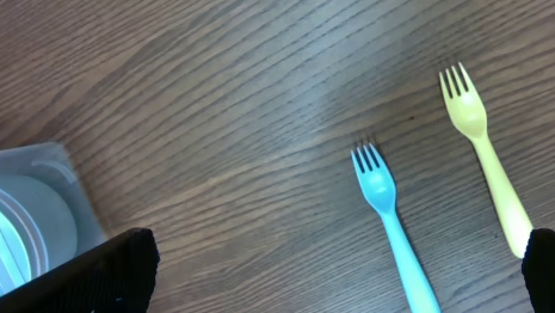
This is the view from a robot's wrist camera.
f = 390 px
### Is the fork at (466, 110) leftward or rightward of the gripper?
With the gripper as reference, the fork at (466, 110) sits to the right.

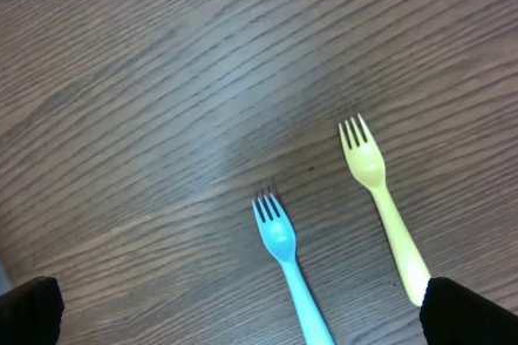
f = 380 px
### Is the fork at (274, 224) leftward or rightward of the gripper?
With the gripper as reference, the fork at (274, 224) sits to the right.

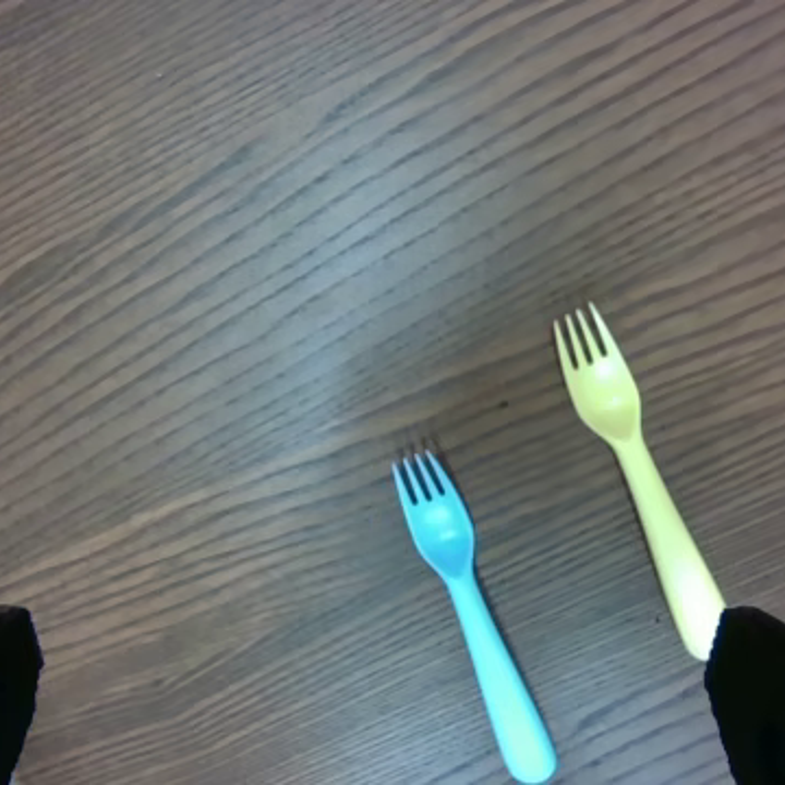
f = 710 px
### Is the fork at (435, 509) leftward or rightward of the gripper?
With the gripper as reference, the fork at (435, 509) sits to the right.

